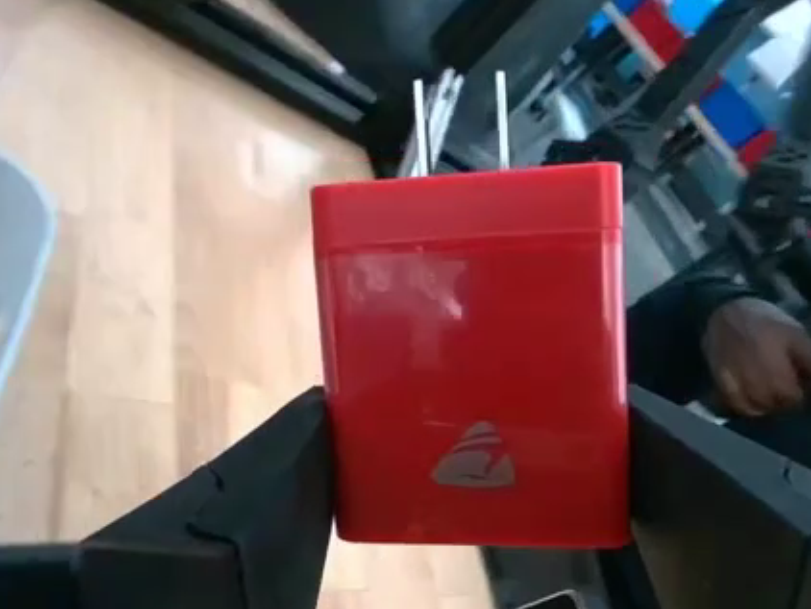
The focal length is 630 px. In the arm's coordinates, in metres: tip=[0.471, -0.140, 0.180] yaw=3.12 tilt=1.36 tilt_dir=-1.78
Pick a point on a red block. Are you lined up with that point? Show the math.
Red block: at (469, 348)
Spot straight below the gripper: below the picture
Gap right in the picture ≈ -0.015 m
Gap up in the picture ≈ -0.007 m, ignoring height (the point only appears above the landing spot because of the viewpoint)
Picture right, in the arm's axes = (cos(yaw), sin(yaw)) = (cos(3.12), sin(3.12)) = (-1.000, 0.022)
Picture up, in the arm's axes = (-sin(yaw), cos(yaw)) = (-0.022, -1.000)
Move = gap right × picture right + gap up × picture up = -0.015 × (-1.000, 0.022) + (-0.007) × (-0.022, -1.000) = (0.015, 0.007) m
Goal = tip + move = (0.471, -0.140) + (0.015, 0.007) = (0.486, -0.133) m
Length of the move = √(0.015² + 0.007²) = 0.017 m
Lined up (within 0.02 m)? 0.017 < 0.02, so yes
